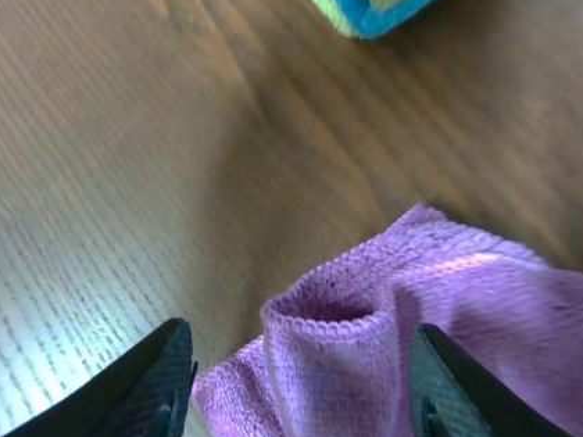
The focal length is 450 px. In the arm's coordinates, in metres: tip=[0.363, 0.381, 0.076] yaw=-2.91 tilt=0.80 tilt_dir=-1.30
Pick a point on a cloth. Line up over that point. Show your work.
Cloth: at (369, 21)
Going straight down, the gripper lands at: (310, 362)
Error right in the picture ≈ 0.027 m
Error up in the picture ≈ 0.136 m
Picture right, in the arm's axes = (cos(yaw), sin(yaw)) = (cos(-2.91), sin(-2.91)) = (-0.973, -0.230)
Picture up, in the arm's axes = (-sin(yaw), cos(yaw)) = (0.230, -0.973)
Move = error right · picture right + error up · picture up = 0.027 · (-0.973, -0.230) + 0.136 · (0.230, -0.973) = (0.005, -0.139) m
Goal = tip + move = (0.363, 0.381) + (0.005, -0.139) = (0.368, 0.242) m
Length of the move = √(0.005² + (-0.139)²) = 0.139 m
Lined up before the move (within 0.02 m)? 0.139 ≥ 0.02, so no
